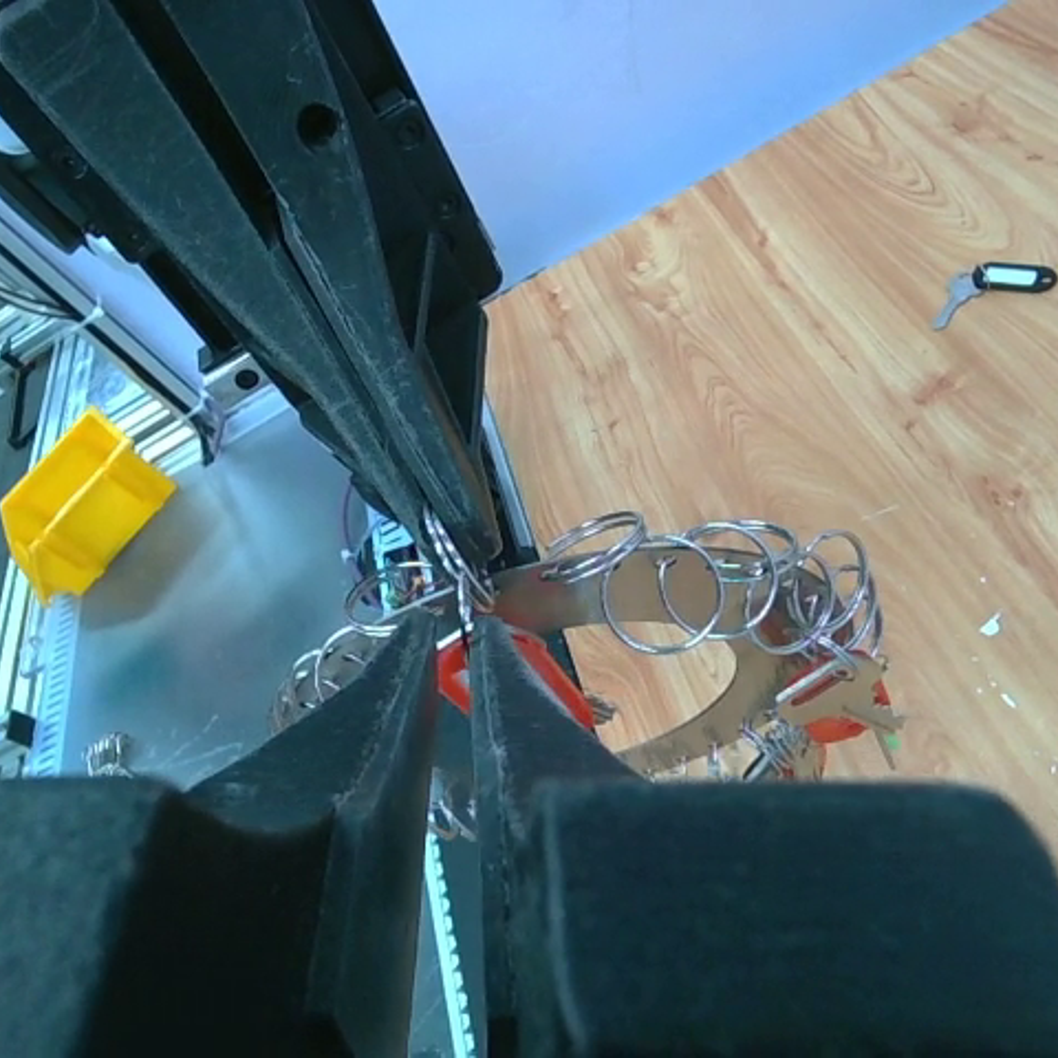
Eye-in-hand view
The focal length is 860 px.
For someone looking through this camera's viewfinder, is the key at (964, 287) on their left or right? right
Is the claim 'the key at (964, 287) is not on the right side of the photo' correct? no
